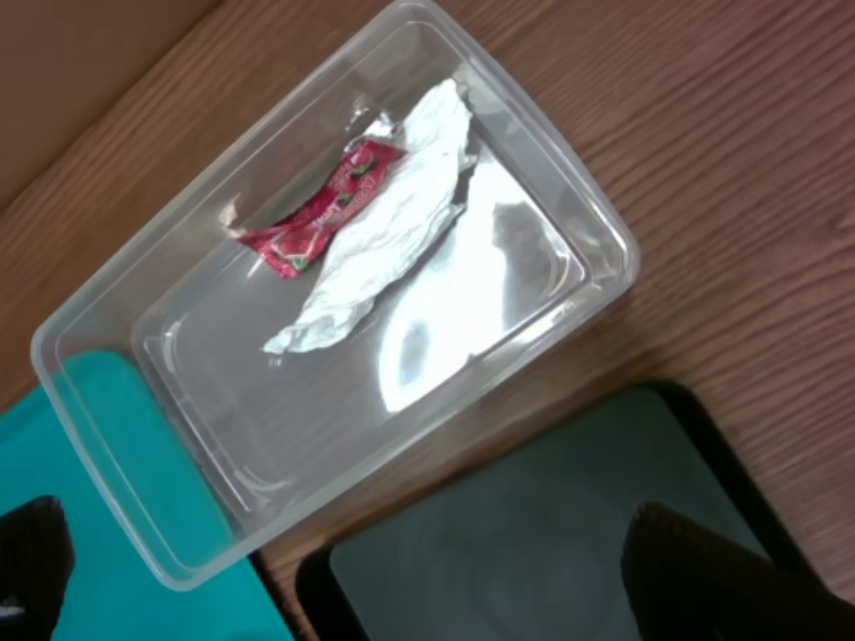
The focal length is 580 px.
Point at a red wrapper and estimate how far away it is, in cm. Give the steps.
Pixel: (291, 243)
Edges: (265, 259), (389, 147)
Apparent size = √((389 − 265)² + (259 − 147)²) = 167 px
True size ≈ 11.2 cm
Depth = focal length × true size / apparent size = 580 × 11.2 / 167 = 38.9 cm
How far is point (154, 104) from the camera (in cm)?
46.2
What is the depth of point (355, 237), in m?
0.372
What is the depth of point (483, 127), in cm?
36.6
